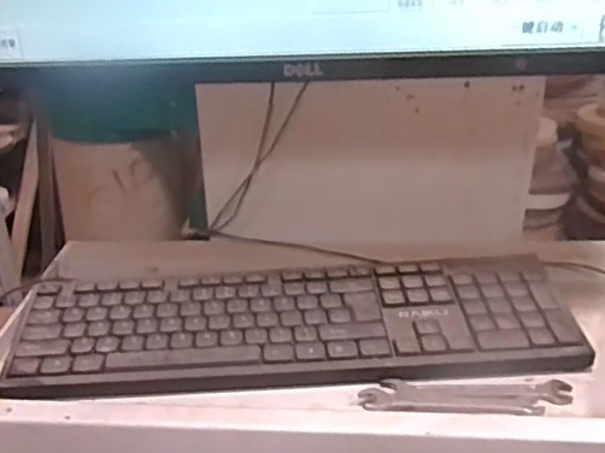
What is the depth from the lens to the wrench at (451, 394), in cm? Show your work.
Edges: (357, 398), (572, 396)
Actual size across the view ≈ 15.1 cm
Size in the image = √((572 - 357)² + (398 - 396)²) = 215 px
Focal length ≈ 690 px
Distance = focal length · actual size / size in the image = 690 · 15.1 / 215 = 48.5 cm
